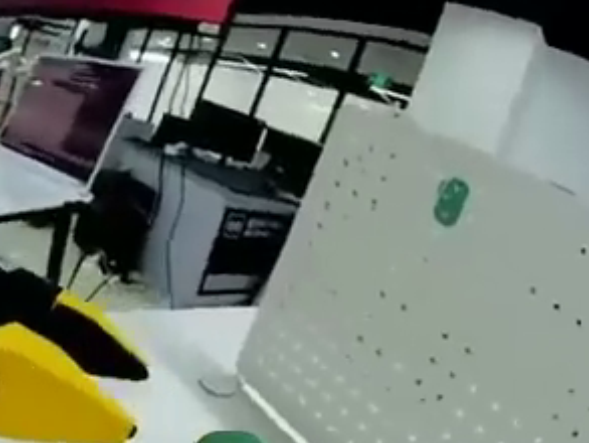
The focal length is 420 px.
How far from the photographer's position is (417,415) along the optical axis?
36.8cm

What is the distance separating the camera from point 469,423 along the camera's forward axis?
333 millimetres

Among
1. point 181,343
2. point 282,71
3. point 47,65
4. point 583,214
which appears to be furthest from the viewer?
point 282,71

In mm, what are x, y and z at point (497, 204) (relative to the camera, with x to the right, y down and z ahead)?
(182, -23, 352)

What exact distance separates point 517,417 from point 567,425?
4.9 centimetres

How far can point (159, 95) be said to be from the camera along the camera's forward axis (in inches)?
218.18

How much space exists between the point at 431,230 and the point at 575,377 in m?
0.189

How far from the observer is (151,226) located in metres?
2.522

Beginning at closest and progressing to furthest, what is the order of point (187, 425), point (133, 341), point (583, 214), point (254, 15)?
point (583, 214) → point (187, 425) → point (133, 341) → point (254, 15)

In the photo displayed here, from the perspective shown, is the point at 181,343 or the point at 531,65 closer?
the point at 181,343

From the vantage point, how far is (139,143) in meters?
2.744

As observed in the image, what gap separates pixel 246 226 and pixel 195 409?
2.002 metres

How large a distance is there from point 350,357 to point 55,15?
0.707 metres

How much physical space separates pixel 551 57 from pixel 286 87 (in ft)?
8.986

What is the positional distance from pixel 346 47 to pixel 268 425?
4155 mm

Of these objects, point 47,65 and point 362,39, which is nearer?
point 47,65

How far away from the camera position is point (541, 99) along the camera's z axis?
2.466 metres

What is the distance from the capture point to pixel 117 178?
8.192 feet

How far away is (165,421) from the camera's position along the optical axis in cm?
39.5

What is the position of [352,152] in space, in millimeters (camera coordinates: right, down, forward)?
(64, -77, 459)

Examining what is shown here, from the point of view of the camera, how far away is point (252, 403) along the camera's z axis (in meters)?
0.491

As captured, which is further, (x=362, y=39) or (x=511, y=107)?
(x=362, y=39)

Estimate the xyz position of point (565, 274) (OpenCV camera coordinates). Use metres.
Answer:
(0.230, 0.030, 0.304)
